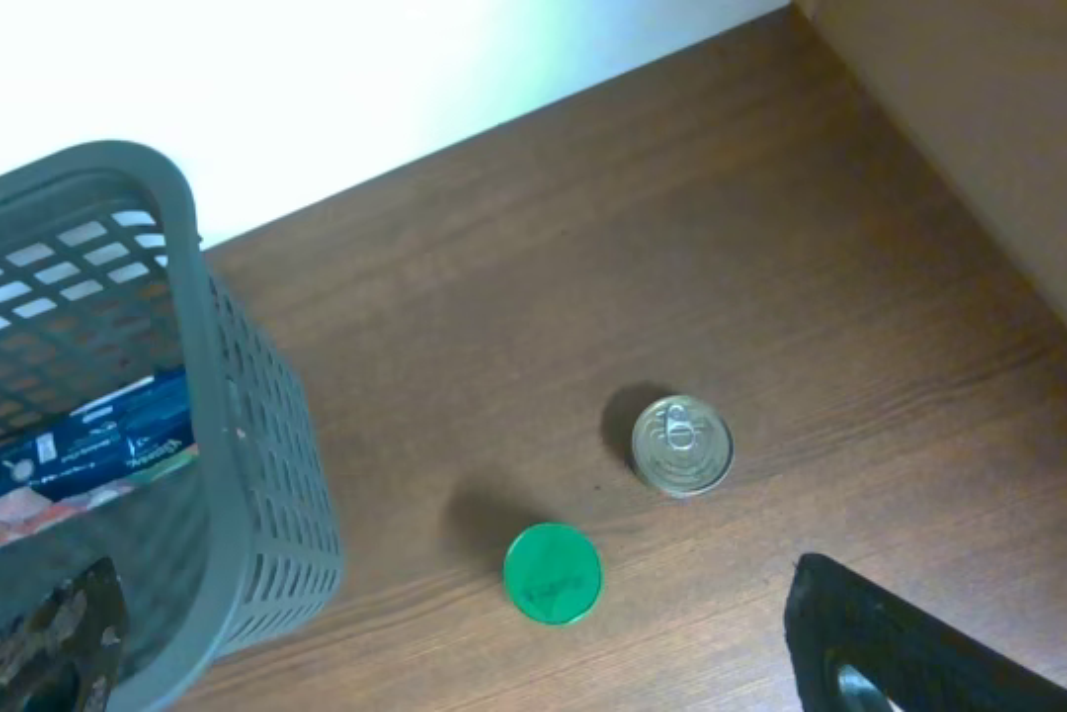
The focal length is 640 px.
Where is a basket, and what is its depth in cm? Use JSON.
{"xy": [34, 293], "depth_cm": 43.5}
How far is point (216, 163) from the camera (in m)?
0.583
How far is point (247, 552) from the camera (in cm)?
26.7
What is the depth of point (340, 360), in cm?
60.3
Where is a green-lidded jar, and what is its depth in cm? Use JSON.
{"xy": [552, 574], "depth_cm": 42.6}
